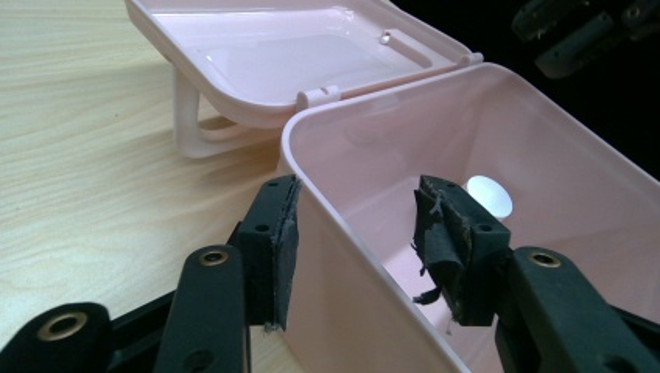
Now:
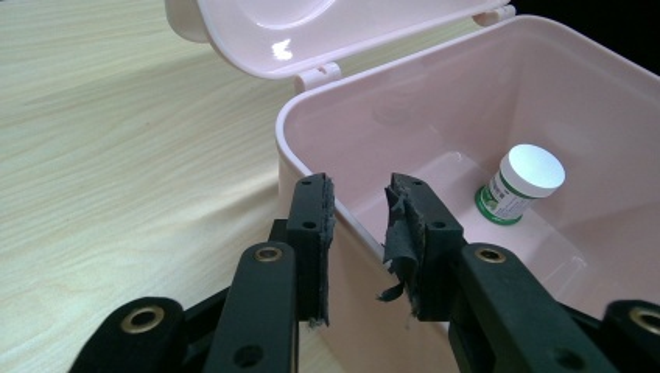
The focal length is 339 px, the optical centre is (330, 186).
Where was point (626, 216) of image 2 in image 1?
[558, 246]
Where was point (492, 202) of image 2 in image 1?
hidden
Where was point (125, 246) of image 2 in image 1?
[84, 242]
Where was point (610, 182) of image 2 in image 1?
[548, 215]
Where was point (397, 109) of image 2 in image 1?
[380, 132]
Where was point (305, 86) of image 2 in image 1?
[309, 103]
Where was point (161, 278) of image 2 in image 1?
[123, 279]
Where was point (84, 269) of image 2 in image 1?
[34, 265]
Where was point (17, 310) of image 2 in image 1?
out of view
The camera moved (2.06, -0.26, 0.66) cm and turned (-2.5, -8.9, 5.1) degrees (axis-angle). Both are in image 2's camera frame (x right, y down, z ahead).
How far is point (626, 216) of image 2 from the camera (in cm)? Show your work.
In image 1: (558, 246)
Lens distortion: small
Without the rotation = (558, 246) rotated by (2.5, 8.9, -5.1) degrees = (647, 212)
Parallax in x = 647 - 626 = 21 px
Pixels from centre = 647 - 330 = 317 px
Depth = (focal length * move right - pixels from centre * move ahead) / parallax = (339 * 2.06 - 317 * 0.66) / 21 = (698.34 - 209.22) / 21 = 489.12 / 21 = 23.3 cm
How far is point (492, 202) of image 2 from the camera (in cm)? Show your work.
In image 1: hidden, so can't triangulate
Estimated depth ~ 26.3 cm
